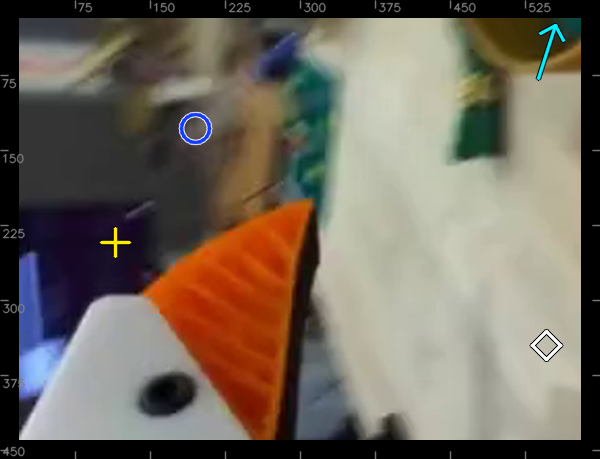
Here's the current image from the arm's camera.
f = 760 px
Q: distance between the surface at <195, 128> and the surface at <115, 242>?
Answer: 0.58 metres.
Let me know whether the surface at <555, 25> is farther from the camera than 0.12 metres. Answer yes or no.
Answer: Yes.
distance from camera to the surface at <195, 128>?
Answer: 2.60 metres.
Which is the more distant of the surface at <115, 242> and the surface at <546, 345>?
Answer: The surface at <115, 242>.
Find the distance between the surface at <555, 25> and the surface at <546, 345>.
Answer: 0.19 metres.
